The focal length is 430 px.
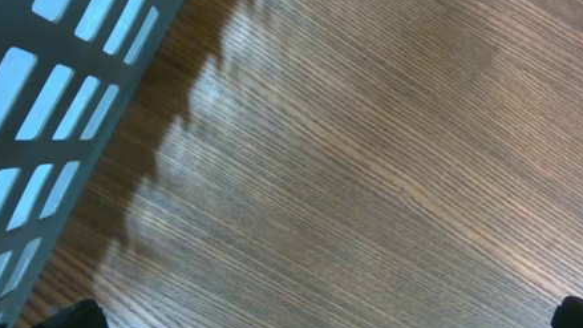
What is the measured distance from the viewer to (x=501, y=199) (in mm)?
231

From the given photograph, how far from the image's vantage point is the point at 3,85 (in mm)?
149

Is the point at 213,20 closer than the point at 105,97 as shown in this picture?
No

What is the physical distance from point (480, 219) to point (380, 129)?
0.247 ft

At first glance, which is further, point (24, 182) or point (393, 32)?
point (393, 32)

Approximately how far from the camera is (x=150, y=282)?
0.809 feet

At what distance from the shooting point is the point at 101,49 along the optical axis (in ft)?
0.634

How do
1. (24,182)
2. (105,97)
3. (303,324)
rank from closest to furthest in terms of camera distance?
(24,182), (105,97), (303,324)

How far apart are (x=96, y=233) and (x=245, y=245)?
8.3 cm

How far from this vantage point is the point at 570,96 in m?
0.228

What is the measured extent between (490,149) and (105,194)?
0.216m

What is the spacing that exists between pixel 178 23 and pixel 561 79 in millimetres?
217

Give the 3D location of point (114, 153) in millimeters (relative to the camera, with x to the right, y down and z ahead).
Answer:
(-97, -6, 249)

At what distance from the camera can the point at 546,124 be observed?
0.753 ft

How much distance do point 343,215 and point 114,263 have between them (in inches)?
5.11

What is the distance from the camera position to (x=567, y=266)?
22.7cm

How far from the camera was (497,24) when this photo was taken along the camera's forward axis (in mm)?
233

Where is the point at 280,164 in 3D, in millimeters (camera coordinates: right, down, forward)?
(-5, 0, 242)

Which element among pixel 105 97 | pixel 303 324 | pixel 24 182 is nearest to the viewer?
pixel 24 182

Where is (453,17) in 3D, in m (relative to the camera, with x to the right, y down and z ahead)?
(0.091, -0.082, 0.235)

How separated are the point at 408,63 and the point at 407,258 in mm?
109

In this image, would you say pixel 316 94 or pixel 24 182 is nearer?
pixel 24 182

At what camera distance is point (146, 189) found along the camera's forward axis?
24.8 cm
